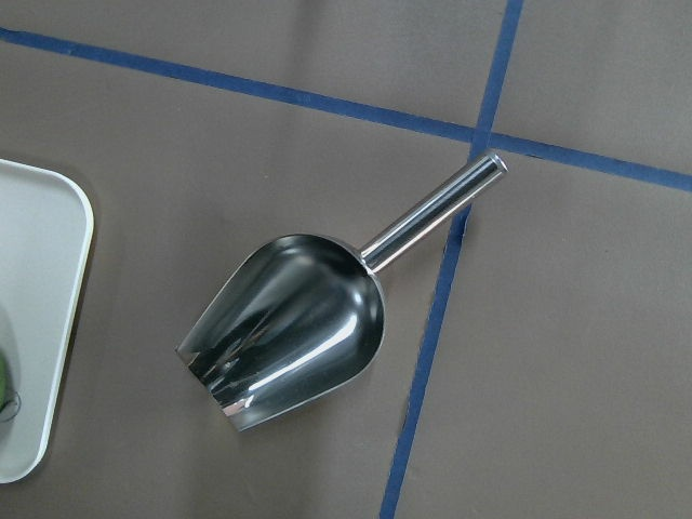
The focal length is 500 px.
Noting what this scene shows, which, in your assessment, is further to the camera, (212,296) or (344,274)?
(212,296)

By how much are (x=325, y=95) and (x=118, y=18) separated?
0.504ft

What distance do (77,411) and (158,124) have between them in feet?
0.70

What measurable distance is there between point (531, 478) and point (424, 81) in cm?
27.4

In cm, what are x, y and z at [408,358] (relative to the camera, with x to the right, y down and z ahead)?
(4.1, 6.8, 33.8)

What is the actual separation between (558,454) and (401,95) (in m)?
0.26

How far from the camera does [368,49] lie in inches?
12.99

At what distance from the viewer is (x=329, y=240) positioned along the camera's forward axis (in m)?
0.29

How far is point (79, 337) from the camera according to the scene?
0.35m

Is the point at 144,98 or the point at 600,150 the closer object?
the point at 600,150

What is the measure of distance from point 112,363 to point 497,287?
273 millimetres

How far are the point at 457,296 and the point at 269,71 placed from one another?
0.20 meters

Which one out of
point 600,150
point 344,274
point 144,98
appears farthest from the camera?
point 144,98

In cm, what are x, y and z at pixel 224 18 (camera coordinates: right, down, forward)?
(-8.3, -16.1, 33.7)

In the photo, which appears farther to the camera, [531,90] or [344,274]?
[531,90]

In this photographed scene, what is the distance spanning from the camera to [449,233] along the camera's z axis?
0.33 metres

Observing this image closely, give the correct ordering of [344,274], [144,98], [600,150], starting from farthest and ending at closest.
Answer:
1. [144,98]
2. [600,150]
3. [344,274]

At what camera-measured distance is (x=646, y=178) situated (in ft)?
1.05

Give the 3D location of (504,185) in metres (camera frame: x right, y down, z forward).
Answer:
(0.103, -0.047, 0.327)

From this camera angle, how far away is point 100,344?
0.35 m

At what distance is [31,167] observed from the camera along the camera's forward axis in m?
0.34

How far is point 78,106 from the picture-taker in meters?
0.35

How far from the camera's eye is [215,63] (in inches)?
13.33
